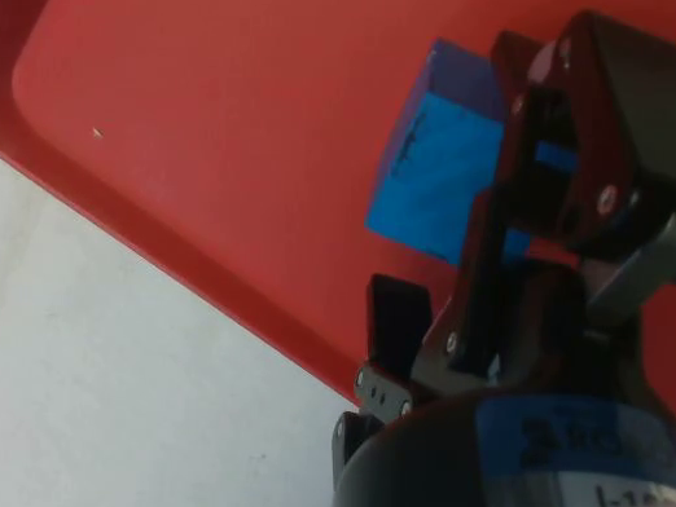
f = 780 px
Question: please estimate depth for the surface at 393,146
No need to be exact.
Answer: Around 25 cm

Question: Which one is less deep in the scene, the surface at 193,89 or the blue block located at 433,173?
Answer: The blue block located at 433,173

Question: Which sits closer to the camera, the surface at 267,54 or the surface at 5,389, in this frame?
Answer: The surface at 267,54

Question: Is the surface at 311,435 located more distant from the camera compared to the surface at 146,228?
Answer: Yep

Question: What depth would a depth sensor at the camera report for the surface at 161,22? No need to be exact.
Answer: Around 27 cm

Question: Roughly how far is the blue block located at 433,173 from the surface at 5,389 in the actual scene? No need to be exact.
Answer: Around 27 cm

